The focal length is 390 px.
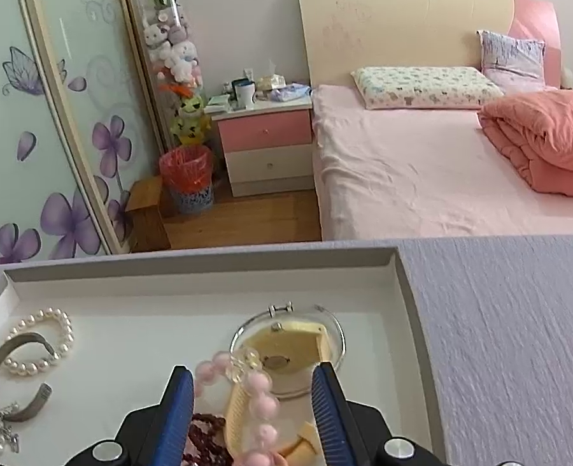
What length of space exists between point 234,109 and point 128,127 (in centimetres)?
53.6

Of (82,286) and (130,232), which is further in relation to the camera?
(130,232)

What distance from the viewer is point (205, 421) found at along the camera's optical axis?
17.6 cm

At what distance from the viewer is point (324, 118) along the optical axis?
1.58 metres

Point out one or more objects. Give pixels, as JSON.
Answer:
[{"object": "pink bead bracelet", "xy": [264, 415]}, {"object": "dark red bead string", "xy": [204, 455]}]

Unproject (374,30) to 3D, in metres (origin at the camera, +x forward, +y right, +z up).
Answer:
(1.796, 0.465, 1.041)

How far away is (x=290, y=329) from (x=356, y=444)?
4.61 inches

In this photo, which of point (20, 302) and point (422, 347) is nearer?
point (422, 347)

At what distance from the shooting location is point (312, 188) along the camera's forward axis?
1966 millimetres

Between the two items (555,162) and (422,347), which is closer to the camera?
(422,347)

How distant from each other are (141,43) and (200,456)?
2.17 meters

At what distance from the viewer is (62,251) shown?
123.8 centimetres

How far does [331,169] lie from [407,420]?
1.07 m

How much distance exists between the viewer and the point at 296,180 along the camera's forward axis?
1948mm

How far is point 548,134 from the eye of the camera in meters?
0.86

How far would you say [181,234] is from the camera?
5.790 ft

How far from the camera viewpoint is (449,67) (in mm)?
1771

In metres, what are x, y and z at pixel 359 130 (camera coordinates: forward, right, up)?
(1.411, 0.272, 0.382)
